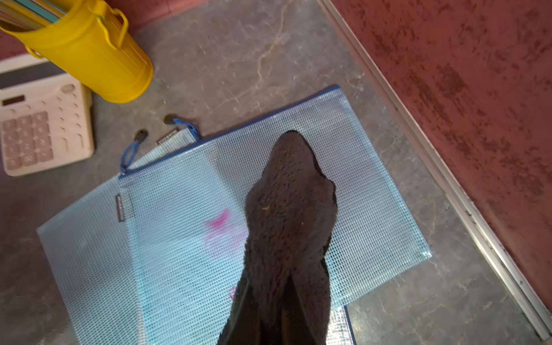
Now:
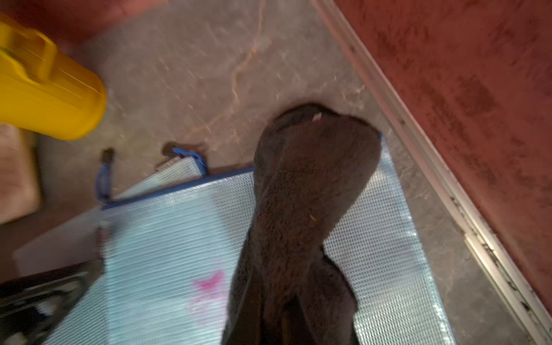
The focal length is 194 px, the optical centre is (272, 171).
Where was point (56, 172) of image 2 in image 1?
[106, 128]
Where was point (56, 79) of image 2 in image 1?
[125, 49]
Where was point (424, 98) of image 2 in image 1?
[412, 86]
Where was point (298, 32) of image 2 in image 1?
[313, 31]
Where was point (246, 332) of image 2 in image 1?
on the gripper
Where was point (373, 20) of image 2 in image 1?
[373, 25]
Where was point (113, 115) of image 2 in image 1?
[158, 86]
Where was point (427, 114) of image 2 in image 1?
[415, 99]
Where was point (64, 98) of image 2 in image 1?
[127, 65]
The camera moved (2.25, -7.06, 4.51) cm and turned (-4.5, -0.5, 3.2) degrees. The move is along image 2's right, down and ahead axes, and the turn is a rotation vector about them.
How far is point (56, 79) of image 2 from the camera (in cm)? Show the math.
In image 1: (125, 49)
Lens distortion: small, but non-square pixels can throw off triangulation
Estimated depth ≈ 19.6 cm
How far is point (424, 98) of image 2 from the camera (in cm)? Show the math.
In image 1: (412, 86)
Lens distortion: small, but non-square pixels can throw off triangulation
Estimated depth ≈ 23.2 cm
